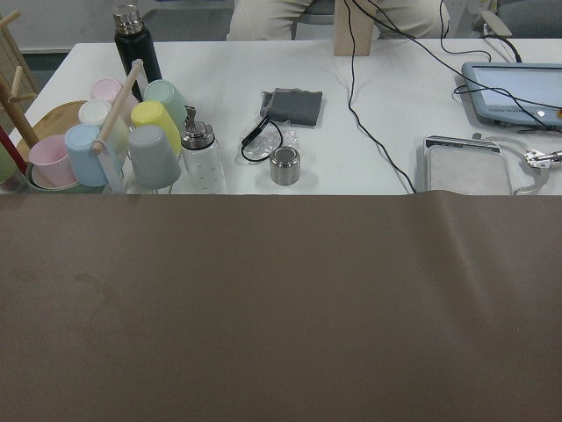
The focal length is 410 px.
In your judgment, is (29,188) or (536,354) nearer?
(536,354)

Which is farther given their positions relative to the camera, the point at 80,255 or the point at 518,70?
the point at 518,70

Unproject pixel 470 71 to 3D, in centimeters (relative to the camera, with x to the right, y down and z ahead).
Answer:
(44.3, -33.3, 95.9)

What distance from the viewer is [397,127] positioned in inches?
34.60

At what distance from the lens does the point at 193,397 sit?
43.1 centimetres

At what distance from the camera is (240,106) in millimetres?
939

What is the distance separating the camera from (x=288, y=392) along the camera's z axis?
0.432 meters

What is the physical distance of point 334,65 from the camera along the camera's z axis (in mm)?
1047

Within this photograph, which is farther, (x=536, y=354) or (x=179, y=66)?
(x=179, y=66)

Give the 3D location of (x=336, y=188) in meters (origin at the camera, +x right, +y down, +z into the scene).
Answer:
(0.103, -0.046, 0.764)

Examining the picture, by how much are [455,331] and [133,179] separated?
23.28 inches

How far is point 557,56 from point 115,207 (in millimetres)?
1123

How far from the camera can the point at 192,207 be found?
1.969 ft

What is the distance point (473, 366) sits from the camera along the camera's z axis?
0.445 meters

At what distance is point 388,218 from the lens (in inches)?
22.85

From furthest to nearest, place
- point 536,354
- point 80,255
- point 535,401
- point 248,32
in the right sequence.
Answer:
point 248,32 → point 80,255 → point 536,354 → point 535,401

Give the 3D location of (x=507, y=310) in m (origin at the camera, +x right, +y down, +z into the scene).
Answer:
(0.269, 0.116, 0.486)

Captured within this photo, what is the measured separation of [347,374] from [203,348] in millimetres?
163

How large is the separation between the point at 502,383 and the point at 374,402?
140mm

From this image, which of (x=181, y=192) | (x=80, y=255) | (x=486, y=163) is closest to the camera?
(x=80, y=255)

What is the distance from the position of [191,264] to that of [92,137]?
0.260 m

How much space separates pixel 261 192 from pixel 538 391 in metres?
0.510

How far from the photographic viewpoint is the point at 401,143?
84.4 centimetres
